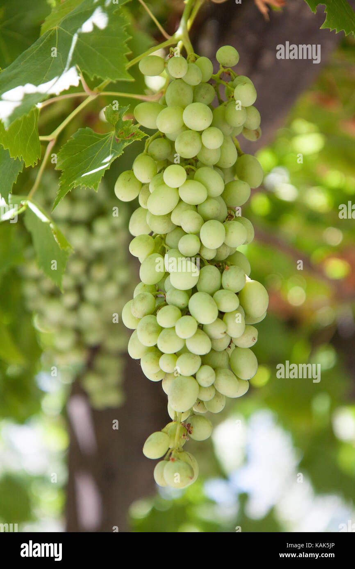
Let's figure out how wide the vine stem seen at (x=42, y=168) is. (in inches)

About 0.1 in across.

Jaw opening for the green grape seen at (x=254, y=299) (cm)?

Around 1.6 cm, I'd say.

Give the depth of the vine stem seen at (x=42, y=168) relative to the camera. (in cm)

The depth is 45.9 cm.

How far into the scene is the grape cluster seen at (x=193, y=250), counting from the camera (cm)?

That's 37.3 cm.

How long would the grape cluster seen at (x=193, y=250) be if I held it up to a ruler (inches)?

Roughly 9.2 in.

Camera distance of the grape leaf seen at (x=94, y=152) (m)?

Approximately 0.407 m.

